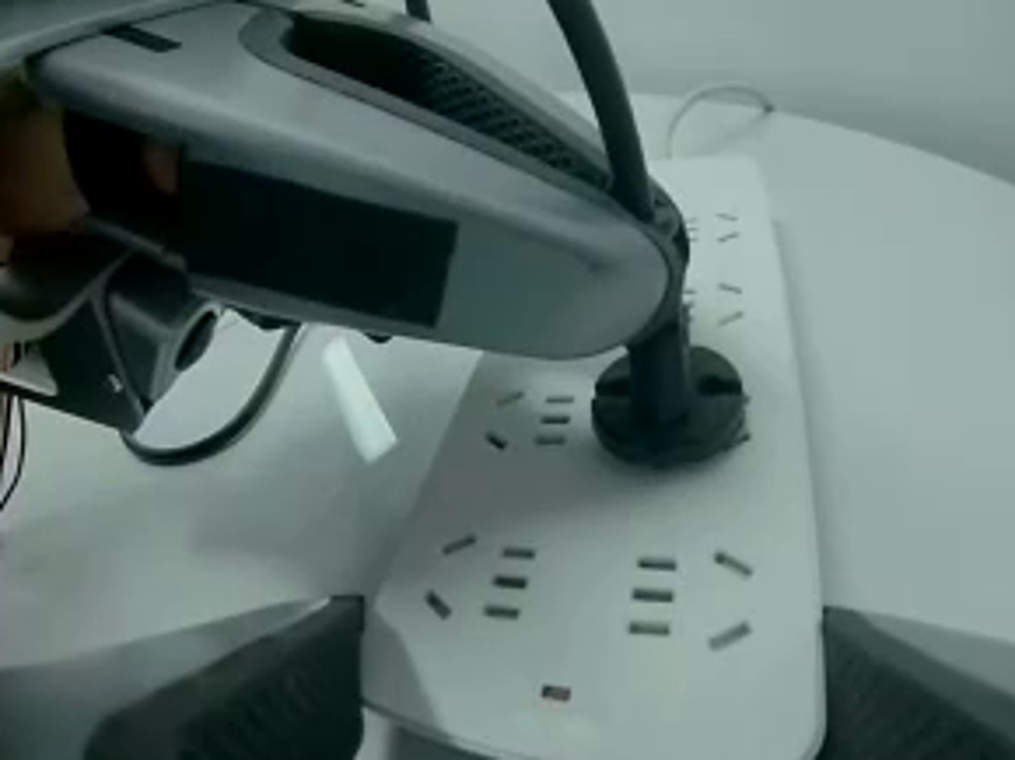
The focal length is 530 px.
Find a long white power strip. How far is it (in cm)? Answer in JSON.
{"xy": [586, 621], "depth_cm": 9.5}
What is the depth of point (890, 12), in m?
0.251
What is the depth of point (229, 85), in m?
0.079
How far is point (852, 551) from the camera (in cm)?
12.2
